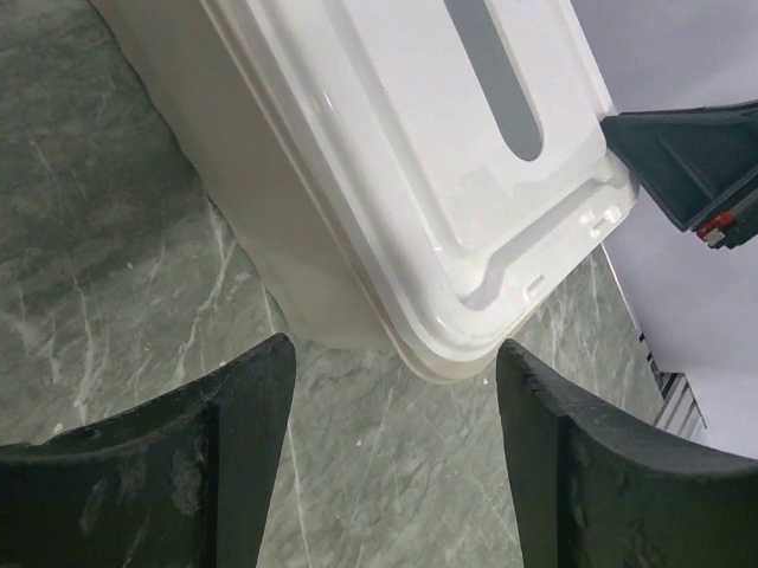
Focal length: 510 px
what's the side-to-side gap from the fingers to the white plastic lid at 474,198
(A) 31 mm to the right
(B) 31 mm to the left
(A) 31 mm to the right

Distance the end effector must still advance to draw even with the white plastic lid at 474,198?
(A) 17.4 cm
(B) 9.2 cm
(B) 9.2 cm

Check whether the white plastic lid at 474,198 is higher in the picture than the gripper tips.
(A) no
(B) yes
(B) yes

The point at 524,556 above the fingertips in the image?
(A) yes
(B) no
(B) no

